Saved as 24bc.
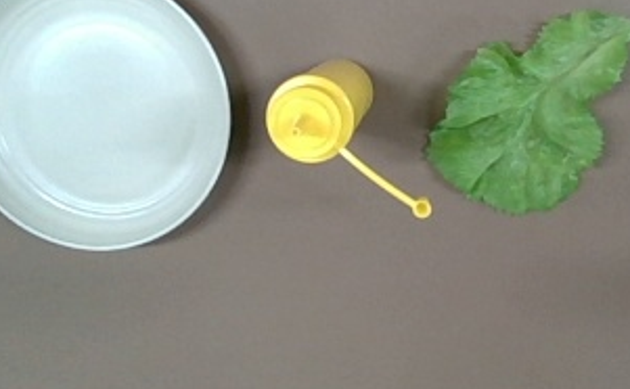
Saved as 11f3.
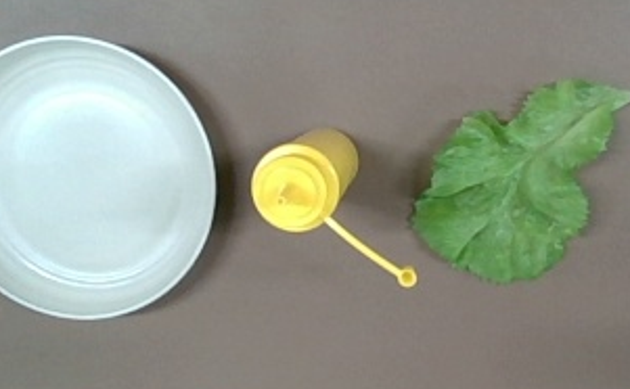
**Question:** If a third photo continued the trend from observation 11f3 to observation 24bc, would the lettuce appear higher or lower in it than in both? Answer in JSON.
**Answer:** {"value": "higher"}

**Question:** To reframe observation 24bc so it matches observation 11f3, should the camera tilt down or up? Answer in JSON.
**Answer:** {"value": "up"}

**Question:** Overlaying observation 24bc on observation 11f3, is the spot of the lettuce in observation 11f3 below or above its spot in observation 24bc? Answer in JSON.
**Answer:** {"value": "below"}

